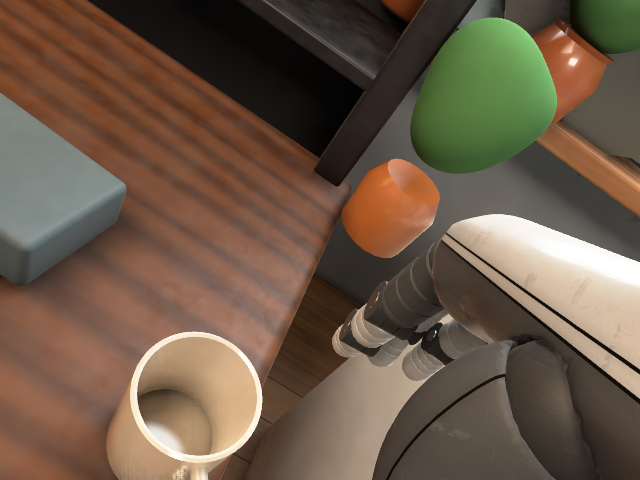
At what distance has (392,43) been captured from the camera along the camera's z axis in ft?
2.530

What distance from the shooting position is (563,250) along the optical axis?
11.1 centimetres

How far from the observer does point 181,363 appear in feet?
1.160

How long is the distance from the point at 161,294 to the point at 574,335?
16.27 inches

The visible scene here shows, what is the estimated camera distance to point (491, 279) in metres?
0.123

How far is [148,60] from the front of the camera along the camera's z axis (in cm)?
68.8

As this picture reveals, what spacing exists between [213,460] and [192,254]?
258 millimetres

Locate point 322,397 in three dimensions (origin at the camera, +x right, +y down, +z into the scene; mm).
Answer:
(5, 326, 928)

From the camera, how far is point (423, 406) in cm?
10.5

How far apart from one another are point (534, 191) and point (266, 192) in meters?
0.941

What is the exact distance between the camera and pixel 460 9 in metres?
0.538

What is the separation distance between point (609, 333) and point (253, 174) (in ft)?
1.923

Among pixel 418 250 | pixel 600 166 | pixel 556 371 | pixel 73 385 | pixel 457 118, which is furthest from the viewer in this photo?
pixel 418 250

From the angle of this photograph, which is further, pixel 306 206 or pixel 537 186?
pixel 537 186

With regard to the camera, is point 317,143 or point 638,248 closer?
point 317,143

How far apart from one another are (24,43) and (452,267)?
65.5 cm

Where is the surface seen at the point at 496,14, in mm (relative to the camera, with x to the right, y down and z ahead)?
(369, -471, 937)

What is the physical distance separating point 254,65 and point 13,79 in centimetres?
51.4

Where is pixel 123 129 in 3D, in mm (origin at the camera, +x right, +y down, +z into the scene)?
(-248, -139, 565)

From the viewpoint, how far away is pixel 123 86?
0.619 m

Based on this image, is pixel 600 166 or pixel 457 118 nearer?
pixel 457 118

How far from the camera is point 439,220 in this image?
1.409 m

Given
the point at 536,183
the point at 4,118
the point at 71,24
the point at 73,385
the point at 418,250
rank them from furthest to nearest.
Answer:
the point at 418,250
the point at 536,183
the point at 71,24
the point at 4,118
the point at 73,385
